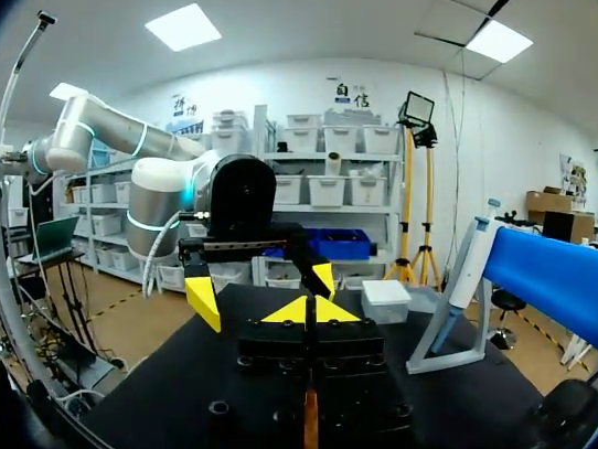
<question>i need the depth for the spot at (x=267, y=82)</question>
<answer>roughly 224.9 cm</answer>
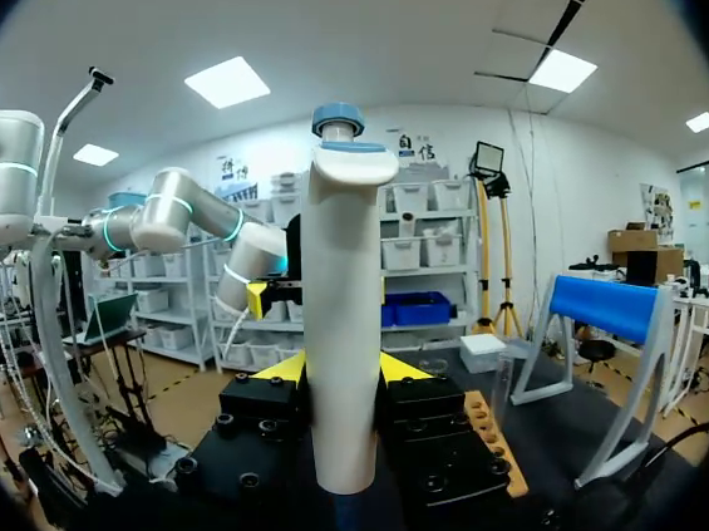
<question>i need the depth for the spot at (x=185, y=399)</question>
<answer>roughly 163.1 cm</answer>
